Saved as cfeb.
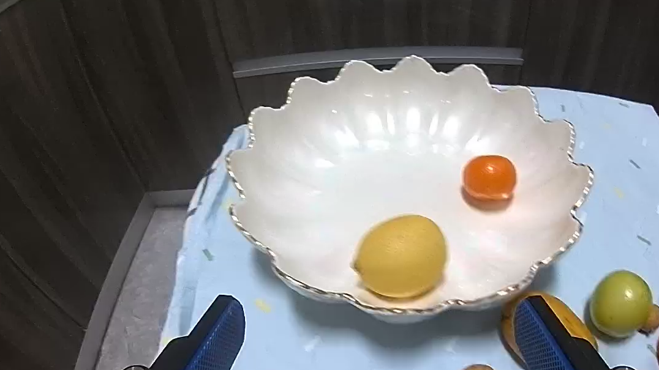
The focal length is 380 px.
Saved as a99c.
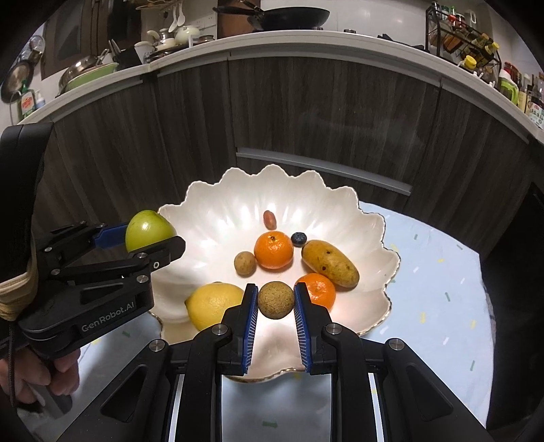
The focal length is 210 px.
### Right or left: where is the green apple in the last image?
left

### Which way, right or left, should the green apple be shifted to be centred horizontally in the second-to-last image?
left

